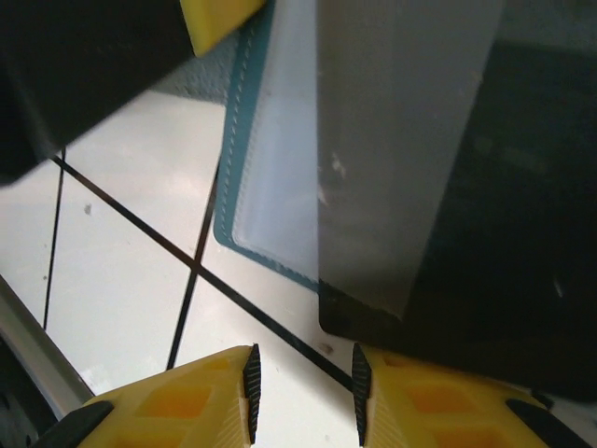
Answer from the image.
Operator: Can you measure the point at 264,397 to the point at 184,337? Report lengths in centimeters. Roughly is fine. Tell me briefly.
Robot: Close to 4 centimeters.
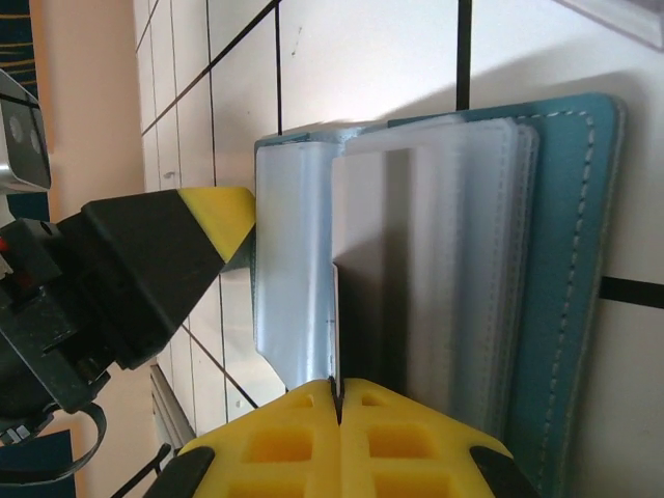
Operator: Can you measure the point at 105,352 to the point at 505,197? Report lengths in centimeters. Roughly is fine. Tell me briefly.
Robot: Close to 15 centimeters.
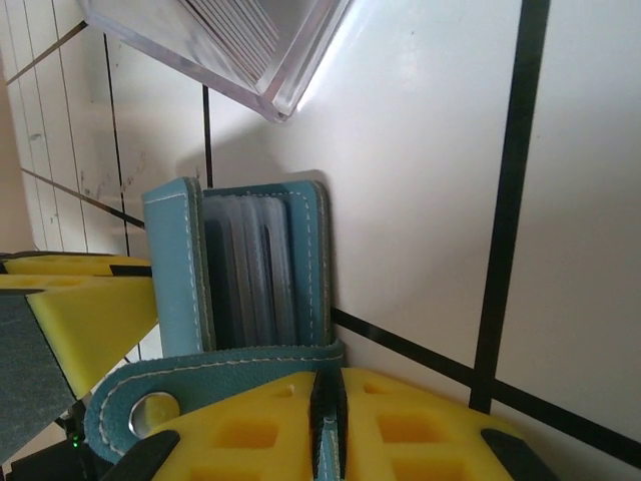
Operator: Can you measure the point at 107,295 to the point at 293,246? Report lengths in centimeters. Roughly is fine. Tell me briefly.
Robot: Close to 7 centimeters.
